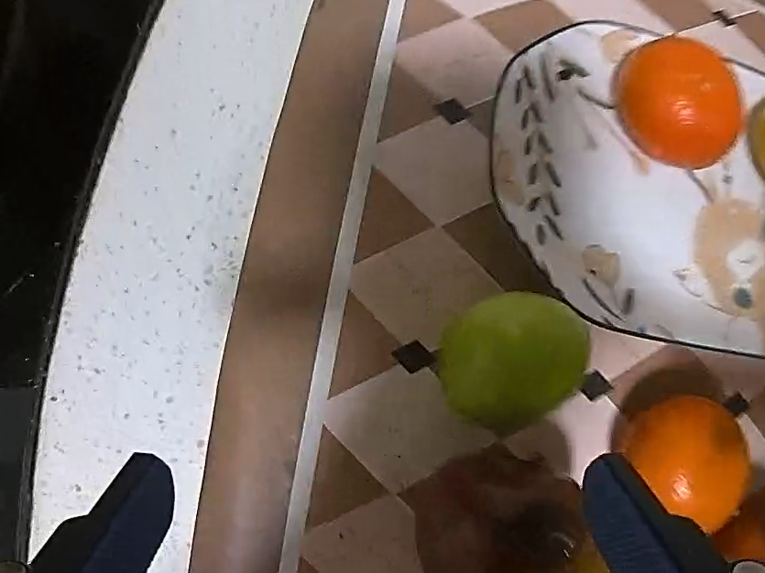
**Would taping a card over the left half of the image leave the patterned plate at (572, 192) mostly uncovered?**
yes

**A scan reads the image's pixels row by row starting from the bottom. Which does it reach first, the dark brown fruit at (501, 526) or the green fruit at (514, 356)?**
the dark brown fruit

